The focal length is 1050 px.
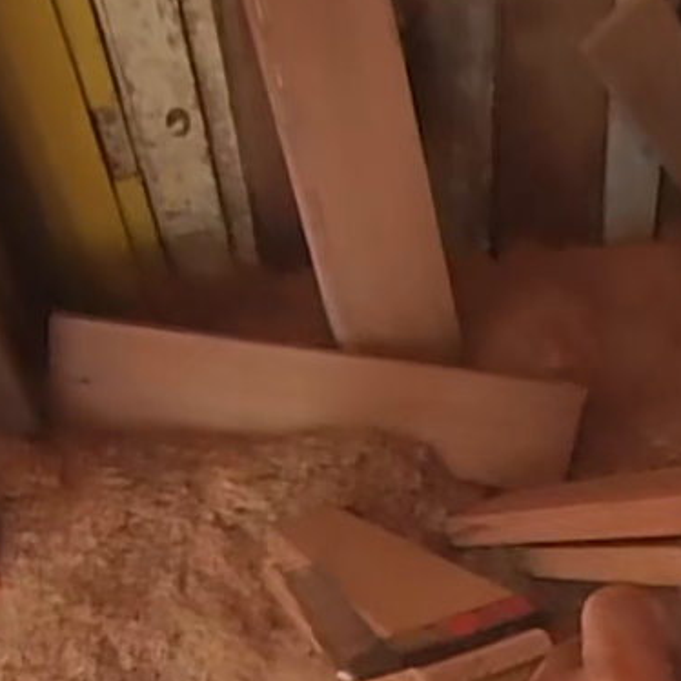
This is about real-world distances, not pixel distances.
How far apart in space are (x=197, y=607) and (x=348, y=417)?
0.917ft

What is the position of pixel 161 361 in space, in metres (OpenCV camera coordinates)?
(-0.206, 0.024, 1.199)

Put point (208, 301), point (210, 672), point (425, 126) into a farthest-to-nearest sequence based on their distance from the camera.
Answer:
point (208, 301), point (425, 126), point (210, 672)

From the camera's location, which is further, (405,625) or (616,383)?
(616,383)

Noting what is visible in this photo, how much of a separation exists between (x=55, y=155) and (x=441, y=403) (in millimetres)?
519

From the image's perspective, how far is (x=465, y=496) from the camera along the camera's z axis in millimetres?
1233

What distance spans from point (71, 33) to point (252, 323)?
0.47 m

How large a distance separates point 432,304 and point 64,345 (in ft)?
1.53

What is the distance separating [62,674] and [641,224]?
0.91 m

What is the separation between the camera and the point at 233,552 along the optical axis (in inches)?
46.20

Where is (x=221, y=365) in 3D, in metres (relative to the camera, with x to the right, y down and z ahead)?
(-0.138, 0.029, 1.209)

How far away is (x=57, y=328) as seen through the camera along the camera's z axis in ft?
3.83

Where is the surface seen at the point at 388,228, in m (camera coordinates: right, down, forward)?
(0.058, -0.136, 1.288)

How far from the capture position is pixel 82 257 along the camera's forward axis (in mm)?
1247

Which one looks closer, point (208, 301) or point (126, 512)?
point (126, 512)

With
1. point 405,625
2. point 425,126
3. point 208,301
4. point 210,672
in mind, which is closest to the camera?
point 405,625

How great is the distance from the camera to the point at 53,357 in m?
1.17

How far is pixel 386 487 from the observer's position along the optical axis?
1.20 m

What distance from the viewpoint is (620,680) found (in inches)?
11.04

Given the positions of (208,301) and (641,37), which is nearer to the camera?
(641,37)

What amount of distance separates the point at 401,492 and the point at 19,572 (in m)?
0.44

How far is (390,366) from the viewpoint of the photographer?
1.21 metres

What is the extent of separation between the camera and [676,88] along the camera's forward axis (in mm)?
1313
